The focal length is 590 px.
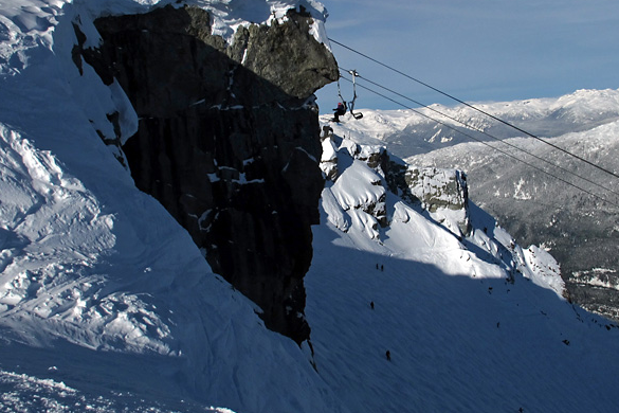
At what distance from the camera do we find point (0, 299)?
7.63 meters

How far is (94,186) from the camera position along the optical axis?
9.96 m

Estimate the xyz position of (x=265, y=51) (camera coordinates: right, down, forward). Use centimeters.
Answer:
(-131, -458, 1724)

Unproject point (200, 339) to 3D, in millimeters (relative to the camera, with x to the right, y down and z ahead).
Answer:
(-1778, 2171, 9726)

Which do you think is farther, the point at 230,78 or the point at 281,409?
the point at 230,78

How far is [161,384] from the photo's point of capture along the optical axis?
777 cm

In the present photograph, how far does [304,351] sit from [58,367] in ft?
41.5

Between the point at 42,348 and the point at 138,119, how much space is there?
9.66 meters

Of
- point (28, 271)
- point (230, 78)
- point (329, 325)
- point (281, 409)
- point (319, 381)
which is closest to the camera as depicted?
point (28, 271)

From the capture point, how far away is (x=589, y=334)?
48.6m

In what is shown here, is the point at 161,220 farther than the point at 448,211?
No

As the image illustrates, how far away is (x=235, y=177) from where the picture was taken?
1769 cm

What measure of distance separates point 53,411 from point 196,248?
21.4 feet

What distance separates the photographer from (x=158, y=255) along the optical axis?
10468 millimetres

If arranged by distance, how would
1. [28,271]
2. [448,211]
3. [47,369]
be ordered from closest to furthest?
[47,369] → [28,271] → [448,211]

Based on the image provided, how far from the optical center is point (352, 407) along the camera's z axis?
1925 cm

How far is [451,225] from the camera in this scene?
5669 cm

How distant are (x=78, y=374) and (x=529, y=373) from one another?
107 ft

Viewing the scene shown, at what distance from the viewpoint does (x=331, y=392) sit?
1542 centimetres

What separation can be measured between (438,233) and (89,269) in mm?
43308

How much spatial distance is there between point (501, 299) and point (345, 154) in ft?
64.2

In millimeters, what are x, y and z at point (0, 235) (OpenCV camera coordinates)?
(-4216, 394, 8186)

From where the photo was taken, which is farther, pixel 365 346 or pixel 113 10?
pixel 365 346
